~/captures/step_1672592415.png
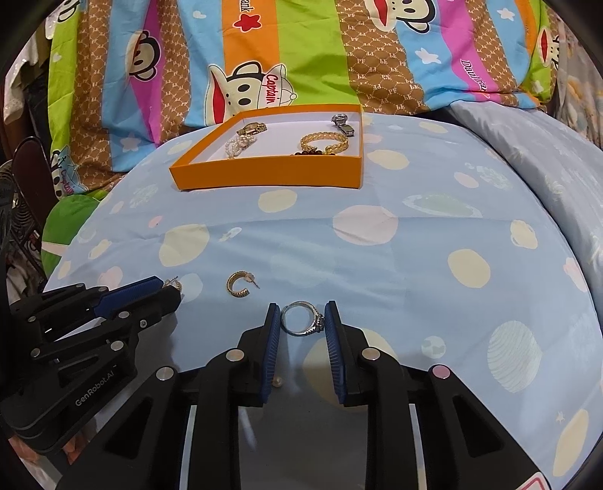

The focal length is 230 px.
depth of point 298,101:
0.43 m
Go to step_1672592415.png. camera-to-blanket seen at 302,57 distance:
0.38 m
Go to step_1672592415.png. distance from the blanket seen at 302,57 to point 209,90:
0.23 m
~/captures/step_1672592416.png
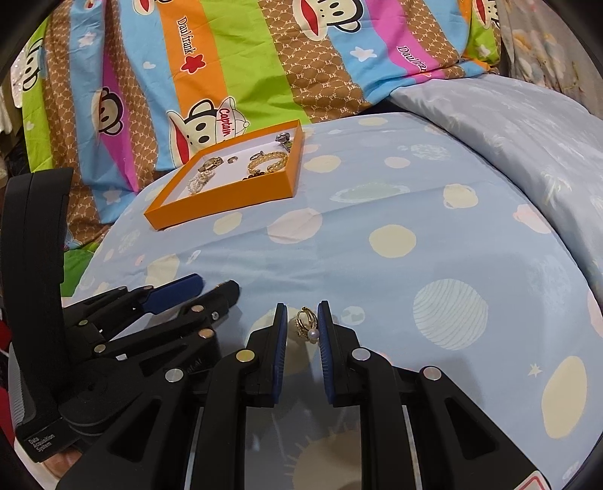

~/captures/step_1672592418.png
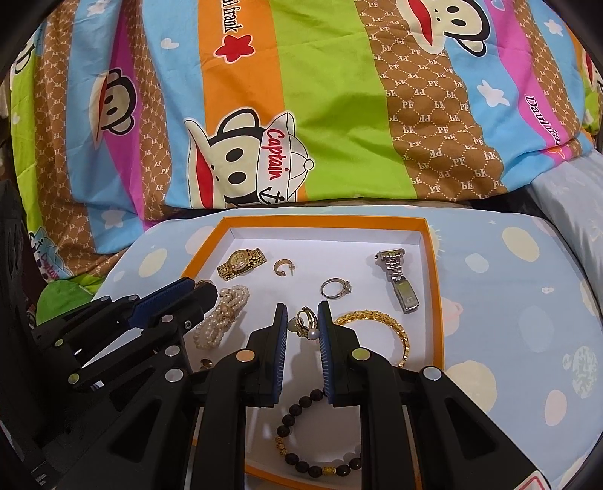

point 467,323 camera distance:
0.14 m
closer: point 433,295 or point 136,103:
Point 433,295
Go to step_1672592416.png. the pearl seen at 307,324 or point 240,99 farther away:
Point 240,99
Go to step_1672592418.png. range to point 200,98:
0.29 m
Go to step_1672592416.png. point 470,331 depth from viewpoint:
0.10 m
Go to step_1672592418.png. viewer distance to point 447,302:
0.15 m
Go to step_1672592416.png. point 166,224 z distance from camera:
0.27 m
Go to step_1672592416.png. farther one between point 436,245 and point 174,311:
Point 174,311
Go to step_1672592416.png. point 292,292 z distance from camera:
0.16 m
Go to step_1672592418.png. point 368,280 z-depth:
0.18 m
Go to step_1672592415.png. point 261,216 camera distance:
0.19 m
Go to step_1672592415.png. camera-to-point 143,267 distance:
0.17 m
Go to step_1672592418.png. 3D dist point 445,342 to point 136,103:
0.69 m
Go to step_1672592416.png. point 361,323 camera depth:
0.13 m
